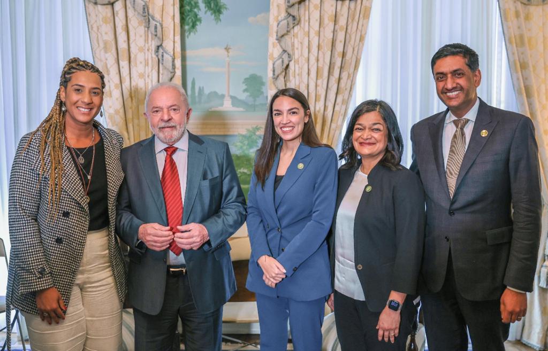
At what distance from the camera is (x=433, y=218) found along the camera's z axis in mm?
1878

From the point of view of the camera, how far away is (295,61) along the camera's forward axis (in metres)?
3.20

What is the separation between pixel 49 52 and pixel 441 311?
3.35 metres

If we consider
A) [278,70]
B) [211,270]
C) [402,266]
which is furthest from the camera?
[278,70]

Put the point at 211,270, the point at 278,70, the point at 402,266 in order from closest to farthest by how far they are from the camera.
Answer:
the point at 402,266 < the point at 211,270 < the point at 278,70

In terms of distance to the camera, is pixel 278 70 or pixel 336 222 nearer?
pixel 336 222

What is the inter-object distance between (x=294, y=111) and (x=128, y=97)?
1770 millimetres

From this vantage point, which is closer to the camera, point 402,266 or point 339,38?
point 402,266

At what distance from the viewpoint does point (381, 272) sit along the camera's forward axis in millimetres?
1766

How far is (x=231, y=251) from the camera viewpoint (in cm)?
320

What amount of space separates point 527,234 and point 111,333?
1.91 m

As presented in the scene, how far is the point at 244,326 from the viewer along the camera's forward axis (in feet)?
11.0

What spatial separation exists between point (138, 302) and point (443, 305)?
4.70 ft

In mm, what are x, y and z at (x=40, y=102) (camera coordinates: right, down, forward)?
(-1891, -589, 3357)

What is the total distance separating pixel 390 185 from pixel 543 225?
213 cm

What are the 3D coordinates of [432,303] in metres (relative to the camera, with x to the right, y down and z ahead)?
(0.75, 0.61, 1.96)

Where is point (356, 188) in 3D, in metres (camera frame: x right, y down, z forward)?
(0.38, 0.06, 1.91)

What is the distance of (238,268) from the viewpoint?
3.33 metres

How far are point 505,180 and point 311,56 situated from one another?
6.05 feet

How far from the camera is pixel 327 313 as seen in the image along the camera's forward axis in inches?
123

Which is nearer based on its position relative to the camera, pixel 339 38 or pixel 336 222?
pixel 336 222

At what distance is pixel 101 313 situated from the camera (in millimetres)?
1930

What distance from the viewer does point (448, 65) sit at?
188 centimetres
